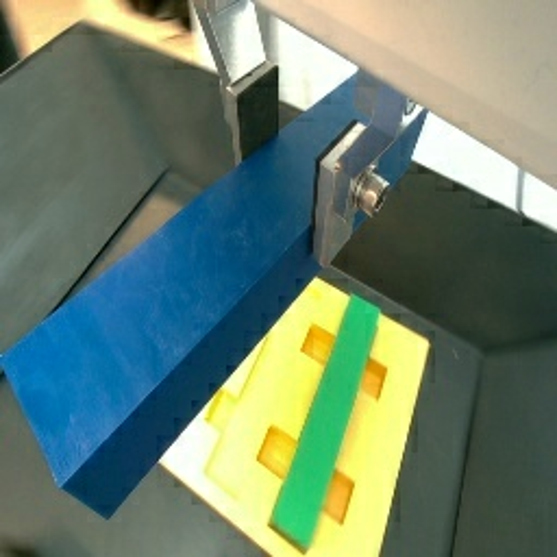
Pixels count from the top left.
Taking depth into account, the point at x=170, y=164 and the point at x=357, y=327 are 0.39 meters apart.
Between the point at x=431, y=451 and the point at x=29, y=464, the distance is 0.47 meters.
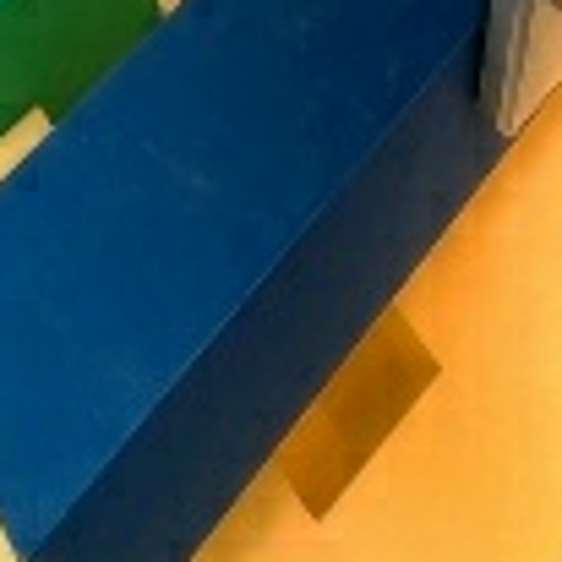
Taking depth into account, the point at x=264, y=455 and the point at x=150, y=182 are 0.04 meters apart.
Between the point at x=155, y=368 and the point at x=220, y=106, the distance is 0.03 meters.
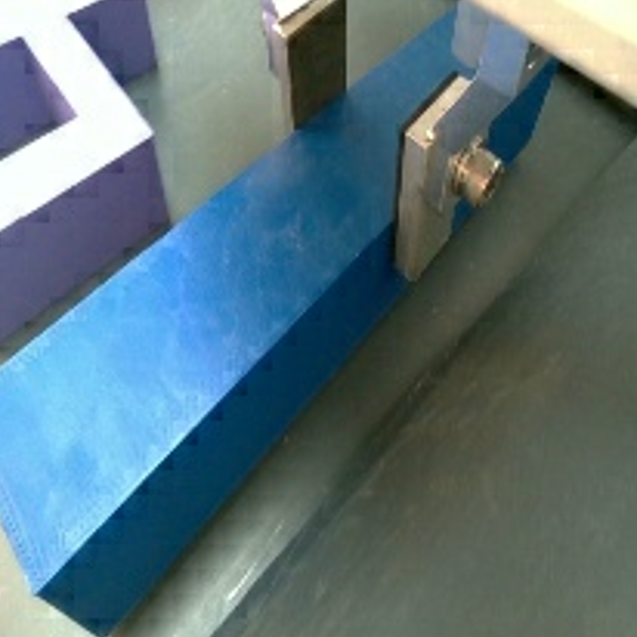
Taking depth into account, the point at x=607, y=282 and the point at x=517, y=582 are 0.08 meters apart.
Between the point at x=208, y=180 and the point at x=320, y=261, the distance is 0.09 meters.
